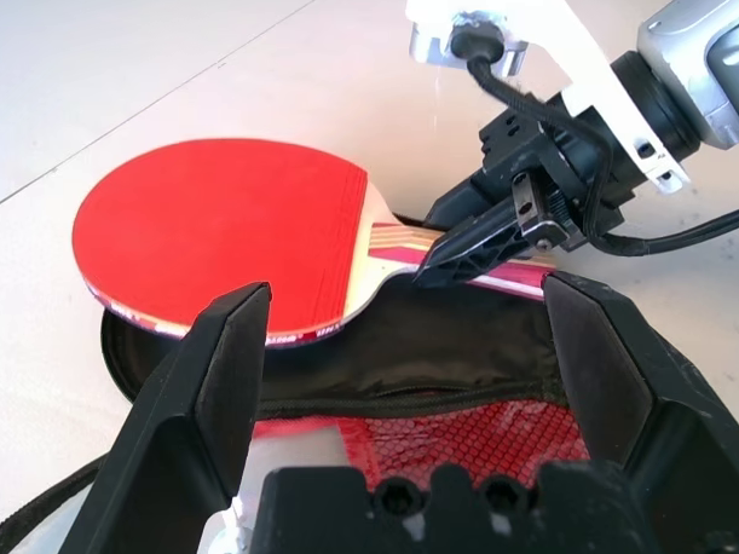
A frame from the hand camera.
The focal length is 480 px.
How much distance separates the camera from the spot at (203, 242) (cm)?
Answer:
25.3 cm.
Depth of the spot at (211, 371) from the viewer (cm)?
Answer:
8.6 cm.
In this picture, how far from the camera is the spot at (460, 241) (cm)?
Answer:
24.4 cm.
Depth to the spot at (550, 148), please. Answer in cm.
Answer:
20.8 cm.
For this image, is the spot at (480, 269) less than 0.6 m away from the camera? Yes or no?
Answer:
Yes.
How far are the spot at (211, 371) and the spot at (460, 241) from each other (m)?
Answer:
0.179 m.
